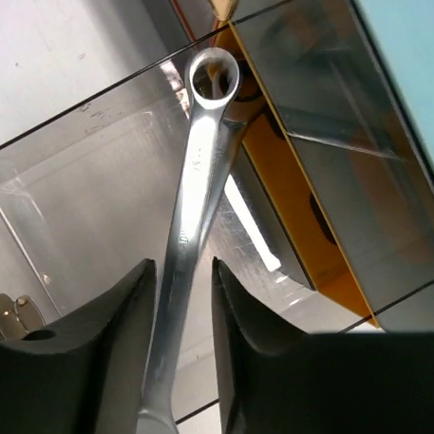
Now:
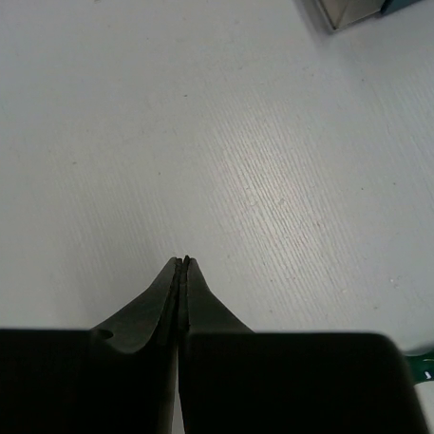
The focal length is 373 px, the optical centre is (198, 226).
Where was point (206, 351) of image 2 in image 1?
on the gripper
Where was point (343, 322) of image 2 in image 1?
out of view
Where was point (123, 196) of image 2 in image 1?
out of view
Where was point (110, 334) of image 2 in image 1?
on the gripper
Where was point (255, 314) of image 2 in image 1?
out of view
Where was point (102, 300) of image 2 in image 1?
out of view
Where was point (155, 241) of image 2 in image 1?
out of view
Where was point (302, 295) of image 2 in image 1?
out of view
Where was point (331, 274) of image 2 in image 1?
out of view
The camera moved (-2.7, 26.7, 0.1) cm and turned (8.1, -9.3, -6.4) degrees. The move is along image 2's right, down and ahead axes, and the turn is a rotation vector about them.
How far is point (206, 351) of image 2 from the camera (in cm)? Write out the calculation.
Same point in image 1: it moves with the camera, so can't triangulate
Depth ≈ 3.3 cm
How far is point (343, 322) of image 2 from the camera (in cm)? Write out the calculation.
Same point in image 1: out of view, so can't triangulate
Depth ≈ 28.4 cm
